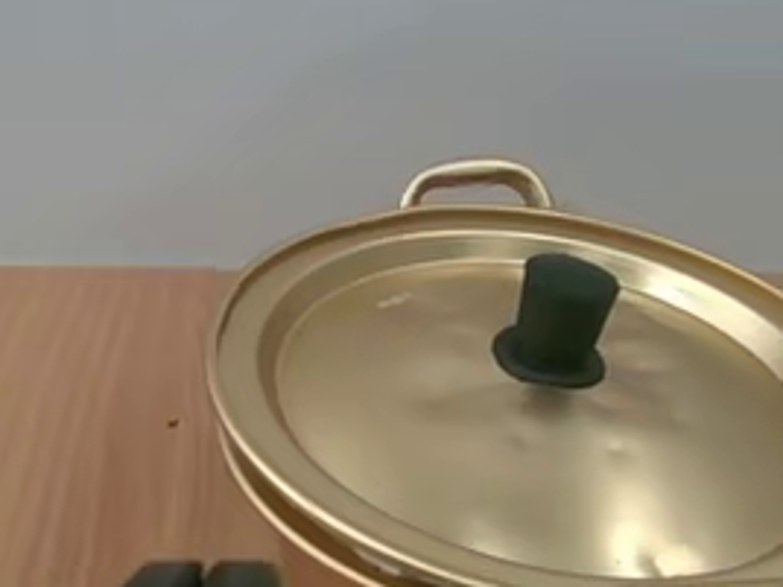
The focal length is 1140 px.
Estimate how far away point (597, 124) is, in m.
0.461
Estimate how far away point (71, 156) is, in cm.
46.4
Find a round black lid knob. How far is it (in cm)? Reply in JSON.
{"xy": [547, 348], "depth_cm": 26.7}
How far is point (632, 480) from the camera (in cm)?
24.6
